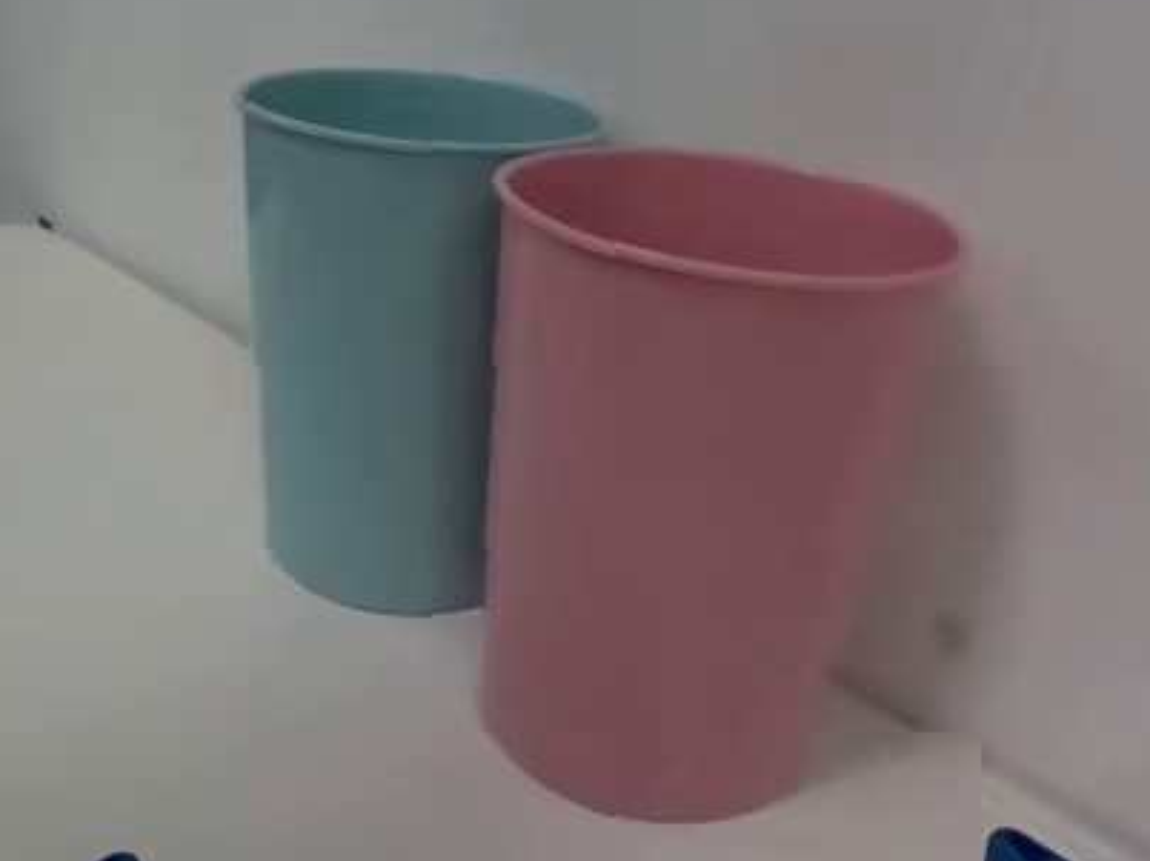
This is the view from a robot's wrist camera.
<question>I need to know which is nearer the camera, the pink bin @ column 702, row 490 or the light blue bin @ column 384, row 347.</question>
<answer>the pink bin</answer>
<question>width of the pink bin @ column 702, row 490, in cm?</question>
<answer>14.7 cm</answer>
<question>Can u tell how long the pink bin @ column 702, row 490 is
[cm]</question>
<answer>26.4 cm</answer>
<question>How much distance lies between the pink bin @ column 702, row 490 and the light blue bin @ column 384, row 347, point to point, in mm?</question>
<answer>172 mm</answer>
